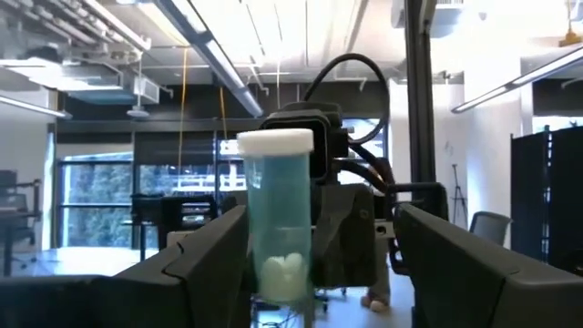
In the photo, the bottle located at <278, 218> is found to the left of the gripper.
